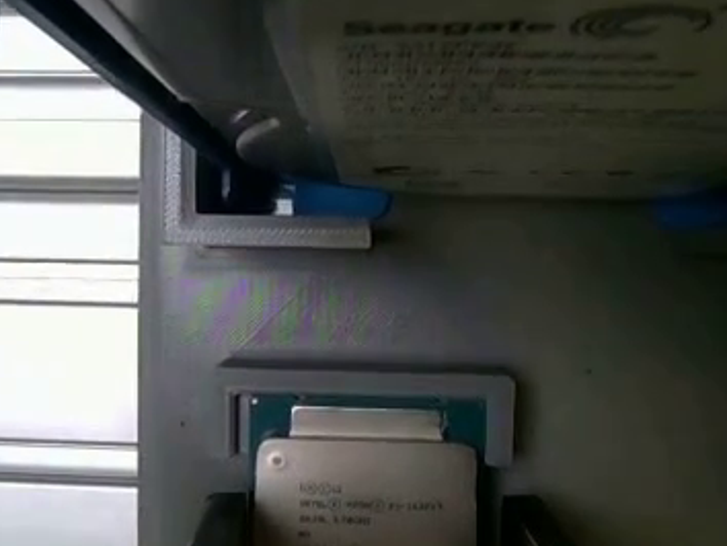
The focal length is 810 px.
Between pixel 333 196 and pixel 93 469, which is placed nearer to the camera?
pixel 333 196

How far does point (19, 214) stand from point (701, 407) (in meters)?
0.14

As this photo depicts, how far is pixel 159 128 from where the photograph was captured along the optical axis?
15.9 cm

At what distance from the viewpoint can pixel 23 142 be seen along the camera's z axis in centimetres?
16.7

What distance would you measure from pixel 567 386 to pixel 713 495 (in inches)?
1.42

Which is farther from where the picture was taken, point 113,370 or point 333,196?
point 113,370

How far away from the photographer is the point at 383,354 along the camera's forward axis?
6.31 inches

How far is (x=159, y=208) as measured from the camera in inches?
6.28

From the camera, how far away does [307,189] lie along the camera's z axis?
5.53 inches

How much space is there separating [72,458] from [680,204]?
13.4 cm

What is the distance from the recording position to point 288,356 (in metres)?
0.16

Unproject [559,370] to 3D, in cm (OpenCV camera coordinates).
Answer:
(3.8, 1.9, 16.1)

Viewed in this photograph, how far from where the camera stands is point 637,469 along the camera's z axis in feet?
0.53

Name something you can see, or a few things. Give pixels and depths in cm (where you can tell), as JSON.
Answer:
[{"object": "cpu", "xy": [366, 536], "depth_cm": 14.8}, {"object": "silver hard drive", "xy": [641, 76]}, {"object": "grey holder", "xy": [335, 321], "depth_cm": 16.0}]

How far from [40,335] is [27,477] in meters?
0.03

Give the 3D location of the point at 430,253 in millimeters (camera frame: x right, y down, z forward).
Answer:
(13, -4, 160)

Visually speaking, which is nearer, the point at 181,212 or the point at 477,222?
the point at 181,212

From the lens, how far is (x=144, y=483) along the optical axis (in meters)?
0.16
